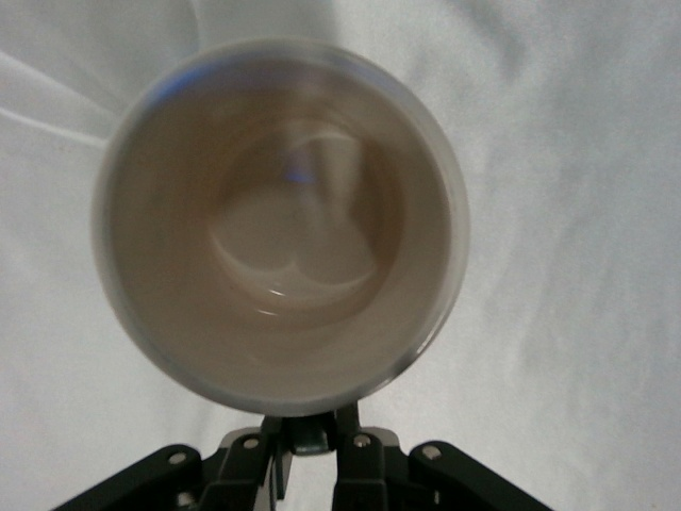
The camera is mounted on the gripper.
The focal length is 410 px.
### Where along the depth axis is the mug @ (283,229), counting from the camera?
7.3 inches

### Please compute the straight-line distance between the spot at (613,209) and the mug @ (283,229).
8.0 inches

### the depth at the spot at (547,302)?
10.3 inches

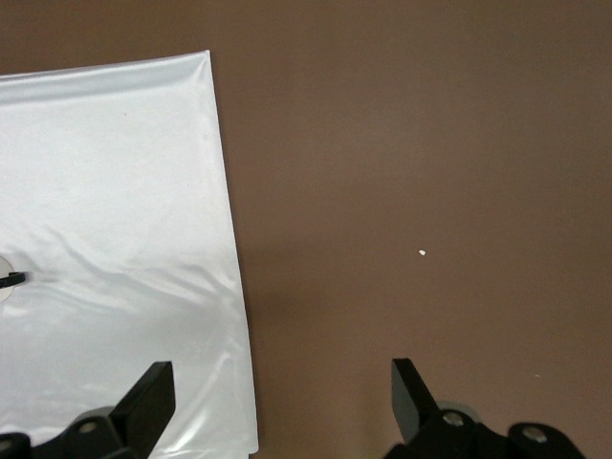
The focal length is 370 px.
### Where along the depth axis is the spot at (263,439), counting from the camera?
25.7 inches

### Please compute the straight-line distance between the spot at (344,258) and the mug @ (9,279).
21.2 inches

### the depth at the mug @ (9,279)?
22.9 inches

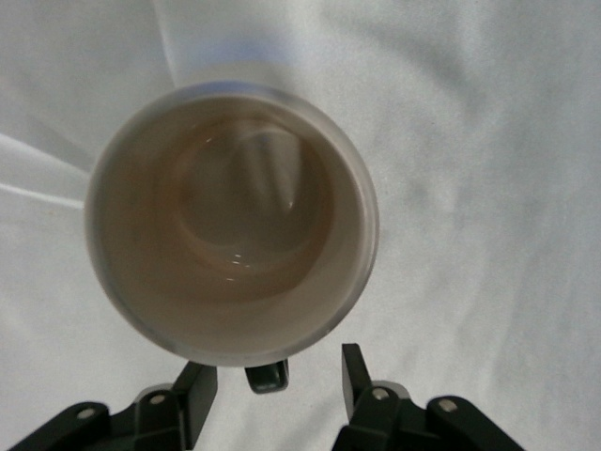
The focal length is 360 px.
### Where along the depth axis is the small black handle @ (268,378), counting from the camera?
6.1 inches

### Please compute the straight-line distance between the small black handle @ (268,378) and the spot at (511,27).
8.6 inches

### the depth at the spot at (573,150)?
8.4 inches

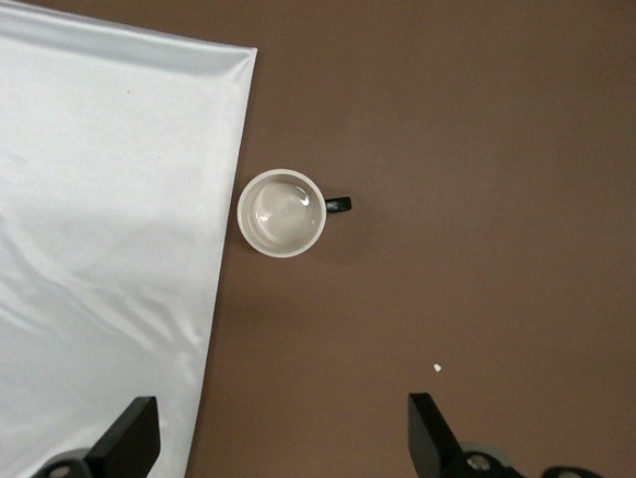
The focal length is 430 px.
### Where along the depth axis is the white mug @ (281,212), counting from the camera?
21.4 inches

### Please compute the straight-line distance between the white mug @ (281,212) and the spot at (628,61).
18.7 inches

### the depth at the spot at (557,452)?
22.6 inches

